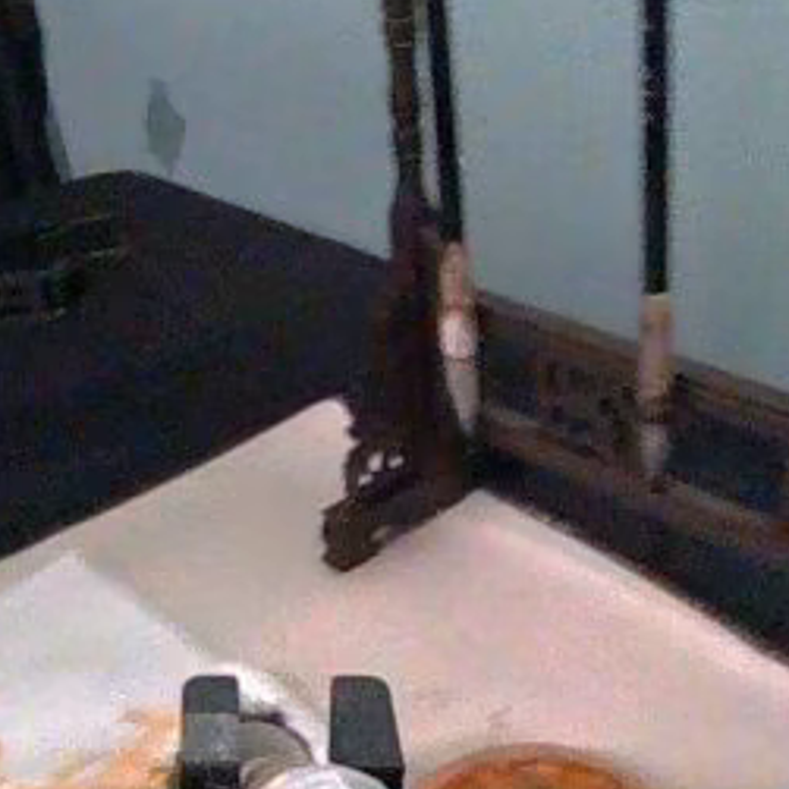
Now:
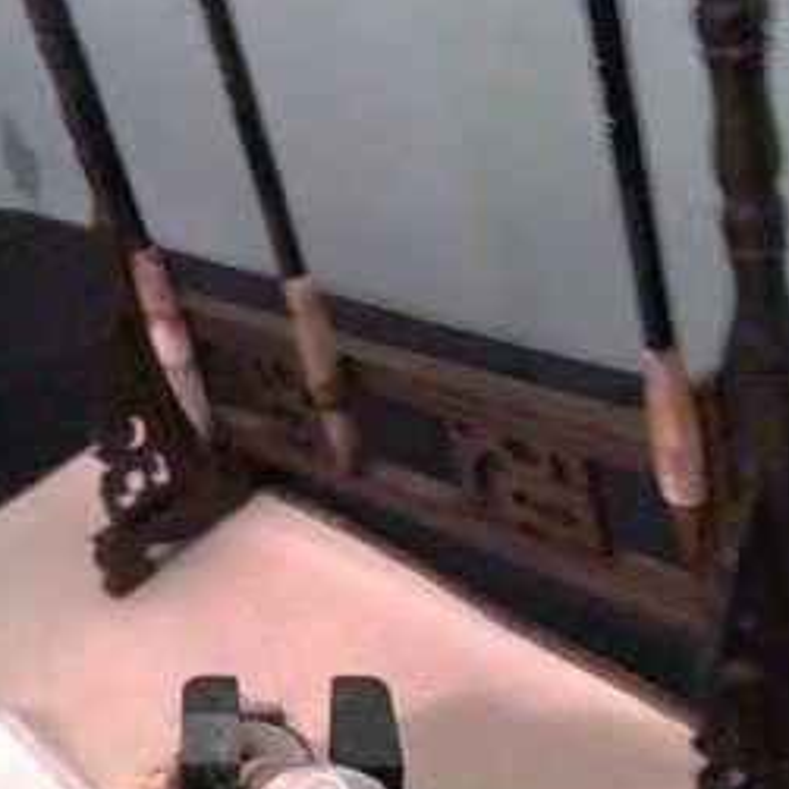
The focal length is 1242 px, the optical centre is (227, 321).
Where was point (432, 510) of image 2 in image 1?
[733, 532]
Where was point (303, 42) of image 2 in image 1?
[547, 59]
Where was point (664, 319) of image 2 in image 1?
out of view
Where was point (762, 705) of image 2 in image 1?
out of view
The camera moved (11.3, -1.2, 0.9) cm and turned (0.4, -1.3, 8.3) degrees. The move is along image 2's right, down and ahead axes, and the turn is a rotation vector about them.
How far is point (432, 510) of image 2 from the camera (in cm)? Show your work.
In image 1: (733, 532)
Lens distortion: small
With the camera's turn undone = (733, 532) rotated by (-0.4, 1.3, -8.3) degrees = (793, 465)
Disparity in x = 793 - 432 = 361 px
Pixels from centre = 793 - 227 = 566 px
Depth = (focal length * move right - pixels from centre * move ahead) / disparity = (1242 * 11.3 - 566 * 0.9) / 361 = (14034.6 - 509.4) / 361 = 13525.2 / 361 = 37.5 cm
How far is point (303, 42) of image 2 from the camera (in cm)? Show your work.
In image 1: (547, 59)
Lens distortion: small
With the camera's turn undone = (547, 59) rotated by (-0.4, 1.3, -8.3) degrees = (536, 21)
Disparity in x = 536 - 303 = 233 px
Pixels from centre = 536 - 227 = 309 px
Depth = (focal length * move right - pixels from centre * move ahead) / disparity = (1242 * 11.3 - 309 * 0.9) / 233 = (14034.6 - 278.1) / 233 = 13756.5 / 233 = 59.0 cm
